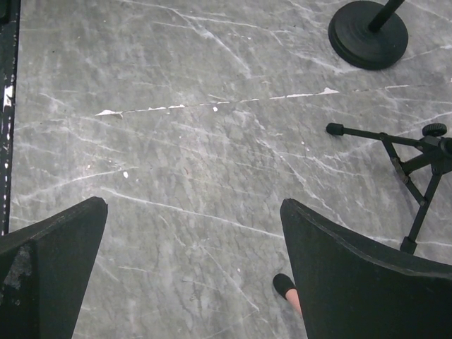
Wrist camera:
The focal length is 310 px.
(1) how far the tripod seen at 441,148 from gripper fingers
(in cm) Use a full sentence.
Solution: The gap from the gripper tips to the tripod seen at 441,148 is around 29.8 cm.
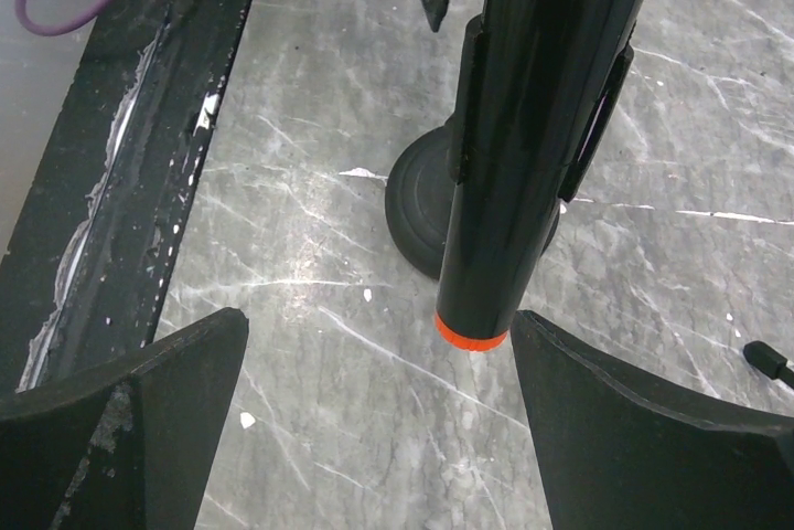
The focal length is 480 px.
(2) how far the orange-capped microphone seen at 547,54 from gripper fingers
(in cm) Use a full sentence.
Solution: The gap from the gripper tips to the orange-capped microphone seen at 547,54 is around 8.9 cm.
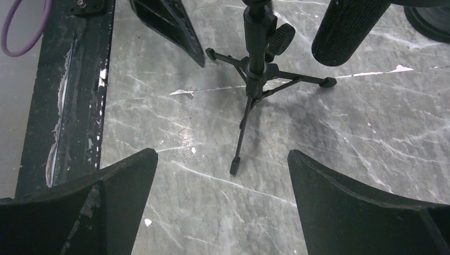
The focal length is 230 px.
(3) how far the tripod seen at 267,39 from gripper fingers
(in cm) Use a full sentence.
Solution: The gap from the gripper tips to the tripod seen at 267,39 is around 9.3 cm.
